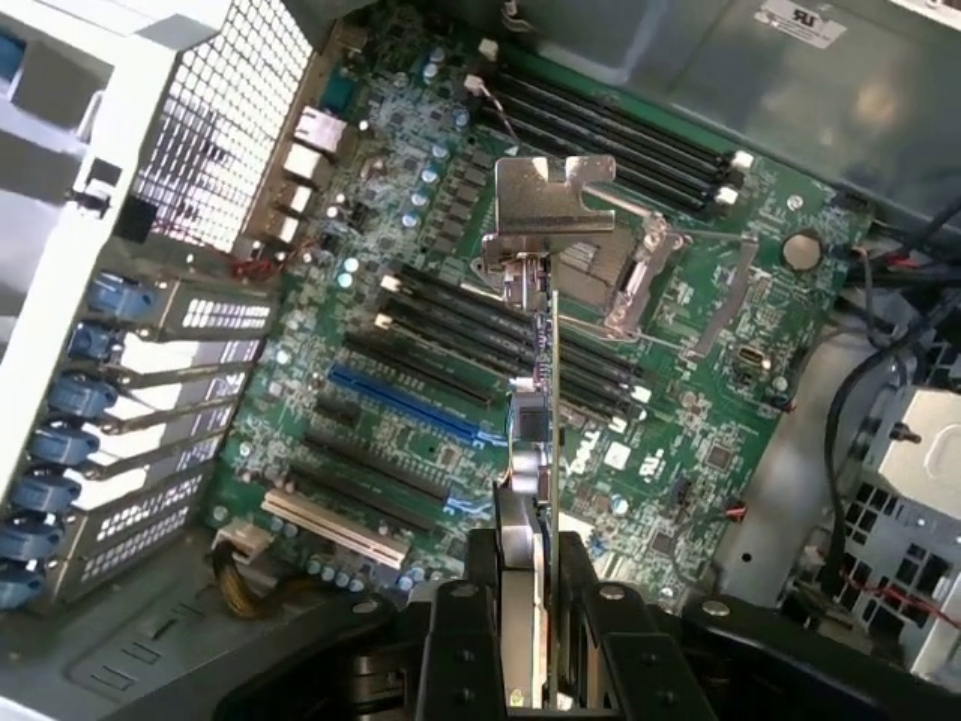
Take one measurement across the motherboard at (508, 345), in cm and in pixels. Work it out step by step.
True size ≈ 28.9 cm
Opposite edges: (288, 263), (768, 443)
Apparent size = √((768 − 288)² + (443 − 263)²) = 513 px
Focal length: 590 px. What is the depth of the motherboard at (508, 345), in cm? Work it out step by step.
Depth = focal length × true size ÷ apparent size = 590 × 28.9 ÷ 513 = 33.2 cm
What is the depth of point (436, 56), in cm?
31.9
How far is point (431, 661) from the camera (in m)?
0.082
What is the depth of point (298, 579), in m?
0.339
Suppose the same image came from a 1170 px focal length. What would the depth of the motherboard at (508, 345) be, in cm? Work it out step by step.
Depth = focal length × true size ÷ apparent size = 1170 × 28.9 ÷ 513 = 65.9 cm
